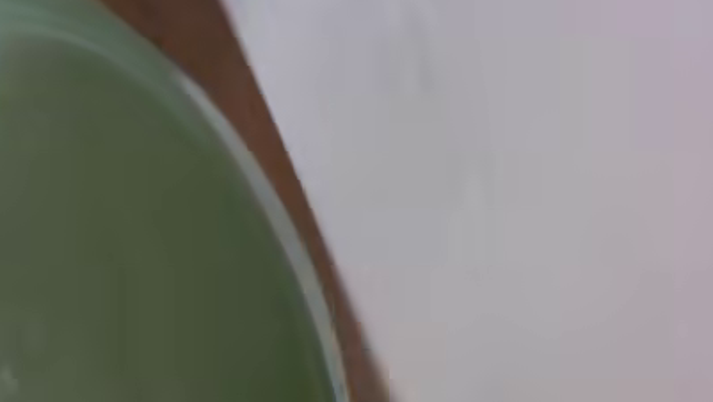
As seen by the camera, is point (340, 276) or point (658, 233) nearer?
point (658, 233)

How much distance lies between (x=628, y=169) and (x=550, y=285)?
0.392 feet

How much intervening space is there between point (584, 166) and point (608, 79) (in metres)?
0.061

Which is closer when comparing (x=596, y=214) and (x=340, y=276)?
(x=596, y=214)

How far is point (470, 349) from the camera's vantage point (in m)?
0.532

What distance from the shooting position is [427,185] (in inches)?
17.35

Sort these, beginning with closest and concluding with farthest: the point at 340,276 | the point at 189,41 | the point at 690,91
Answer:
the point at 690,91
the point at 189,41
the point at 340,276

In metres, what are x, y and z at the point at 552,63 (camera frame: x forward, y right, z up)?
(0.344, 0.112, 0.079)

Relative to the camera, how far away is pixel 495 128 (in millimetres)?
386

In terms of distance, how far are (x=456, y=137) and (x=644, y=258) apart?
15.2 centimetres

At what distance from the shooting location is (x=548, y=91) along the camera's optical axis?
355 mm

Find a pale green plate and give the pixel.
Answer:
[32,281]

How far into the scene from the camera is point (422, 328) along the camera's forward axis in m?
0.545

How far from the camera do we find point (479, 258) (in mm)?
463

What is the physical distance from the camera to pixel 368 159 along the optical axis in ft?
1.474

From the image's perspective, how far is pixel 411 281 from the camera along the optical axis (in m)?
0.514

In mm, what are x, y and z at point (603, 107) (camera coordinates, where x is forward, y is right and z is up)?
(347, 144, 54)

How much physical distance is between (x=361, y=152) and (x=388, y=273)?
128 mm
